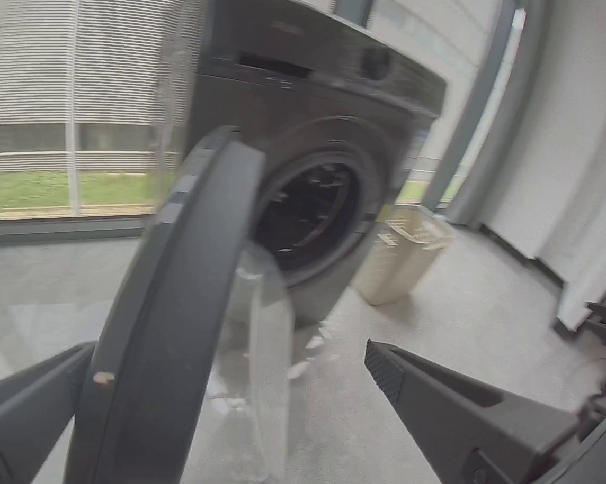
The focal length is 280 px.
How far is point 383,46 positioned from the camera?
39.9 cm

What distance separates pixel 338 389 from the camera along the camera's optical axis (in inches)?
31.78

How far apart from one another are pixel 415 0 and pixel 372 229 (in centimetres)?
116.9

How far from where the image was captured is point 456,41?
1345mm

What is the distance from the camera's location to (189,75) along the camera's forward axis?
0.269 metres

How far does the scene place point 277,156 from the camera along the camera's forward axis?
0.425 m

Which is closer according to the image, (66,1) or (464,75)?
(66,1)

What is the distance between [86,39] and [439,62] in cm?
171.1

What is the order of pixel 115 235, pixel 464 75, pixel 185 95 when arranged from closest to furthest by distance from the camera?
pixel 185 95
pixel 115 235
pixel 464 75

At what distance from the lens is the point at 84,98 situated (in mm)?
618

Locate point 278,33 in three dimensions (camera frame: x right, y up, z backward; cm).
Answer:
(-1.8, 25.9, -28.8)

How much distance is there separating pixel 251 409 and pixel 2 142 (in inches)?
45.21

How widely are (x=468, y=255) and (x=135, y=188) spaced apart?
84.66 inches

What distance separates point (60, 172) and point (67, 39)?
1.537 ft

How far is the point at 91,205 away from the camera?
848 millimetres

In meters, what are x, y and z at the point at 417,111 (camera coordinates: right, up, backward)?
(0.252, 0.261, -0.538)

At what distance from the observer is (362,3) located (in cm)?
81.0

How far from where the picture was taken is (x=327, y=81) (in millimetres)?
371

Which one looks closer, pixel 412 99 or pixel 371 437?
pixel 412 99

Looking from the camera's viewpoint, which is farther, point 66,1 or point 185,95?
point 66,1

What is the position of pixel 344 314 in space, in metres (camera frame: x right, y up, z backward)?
(0.162, -0.277, -1.074)

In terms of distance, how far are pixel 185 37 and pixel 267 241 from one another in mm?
474

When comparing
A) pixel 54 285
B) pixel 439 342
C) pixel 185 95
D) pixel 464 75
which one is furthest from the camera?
pixel 464 75
